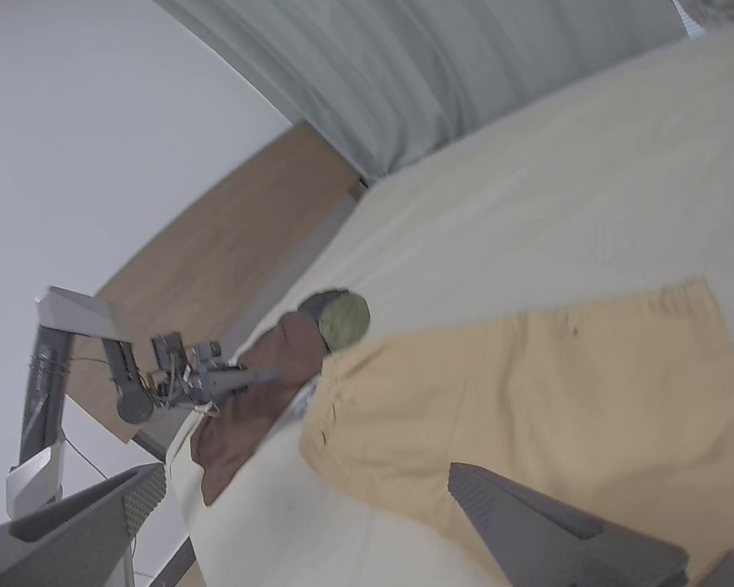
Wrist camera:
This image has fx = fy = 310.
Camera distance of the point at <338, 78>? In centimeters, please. about 117.0 cm
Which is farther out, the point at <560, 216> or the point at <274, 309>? the point at <274, 309>
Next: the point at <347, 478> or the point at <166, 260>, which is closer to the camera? the point at <347, 478>
